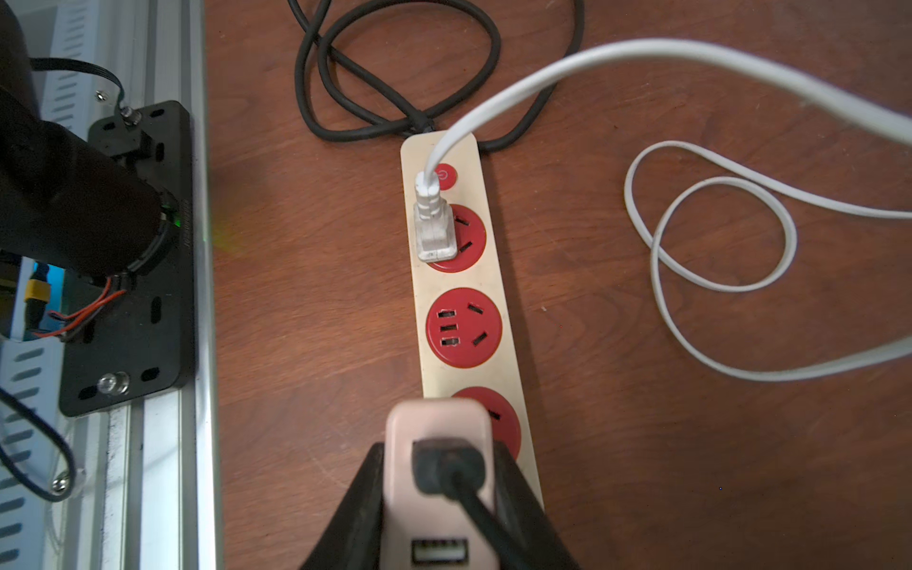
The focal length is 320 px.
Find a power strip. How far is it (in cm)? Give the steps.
Position in the image: (470, 365)
Endpoints: (417, 329), (508, 313)
Span in the image = sqrt((508 - 417)**2 + (329 - 313)**2) = 92 px
Real span ~ 4.4 cm
Depth = focal length * real span / span in the image = 320 * 4.4 / 92 = 15.3 cm
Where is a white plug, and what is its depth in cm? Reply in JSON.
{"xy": [435, 230], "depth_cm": 14.8}
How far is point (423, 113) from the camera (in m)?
0.212
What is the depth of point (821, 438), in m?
0.154
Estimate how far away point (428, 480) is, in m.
0.066
